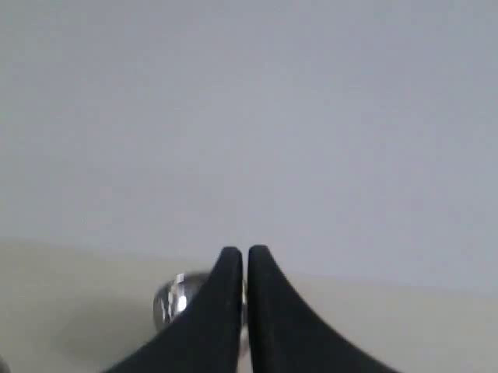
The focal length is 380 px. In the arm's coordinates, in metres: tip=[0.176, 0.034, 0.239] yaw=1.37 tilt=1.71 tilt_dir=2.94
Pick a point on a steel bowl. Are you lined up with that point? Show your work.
Steel bowl: pixel (175, 300)
Going straight down, the gripper lands: below the image
Offset right in the image ≈ -0.075 m
Offset up in the image ≈ 0.350 m
Image right, in the arm's axes = (cos(yaw), sin(yaw)) = (cos(1.37), sin(1.37)) = (0.199, 0.980)
Image up, in the arm's axes = (-sin(yaw), cos(yaw)) = (-0.980, 0.199)
Move = offset right · image right + offset up · image up = -0.075 · (0.199, 0.980) + 0.350 · (-0.980, 0.199) = (-0.358, -0.004) m
Target = tip + move = (0.176, 0.034) + (-0.358, -0.004) = (-0.182, 0.030) m
Distance to move = √((-0.358)² + (-0.004)²) = 0.358 m
Lined up (within 0.02 m)? 0.358 ≥ 0.02, so no
